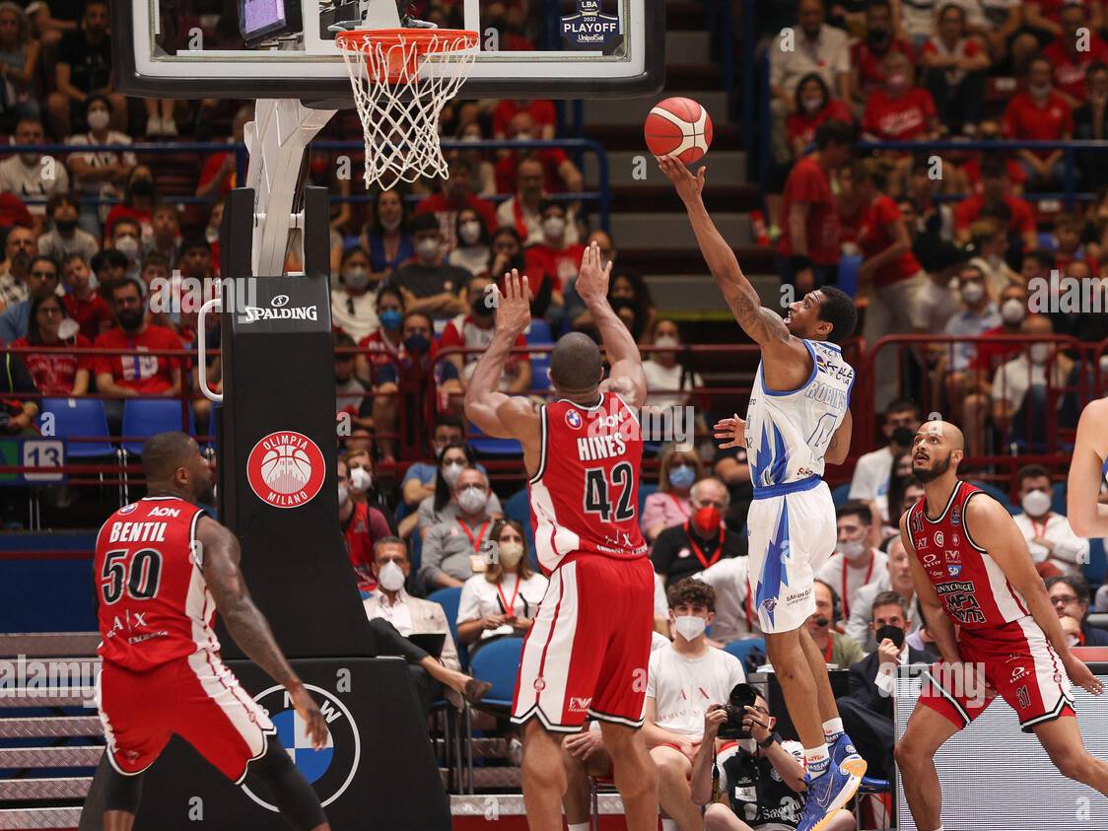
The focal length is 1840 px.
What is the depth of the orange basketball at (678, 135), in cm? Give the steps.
Edges: (643, 131), (713, 131)
True size ≈ 30.5 cm
Size in the image = 713 − 643 = 70 px
Distance from the camera = focal length × true size ÷ size in the image = 1840 × 30.5 ÷ 70 = 801.7 cm
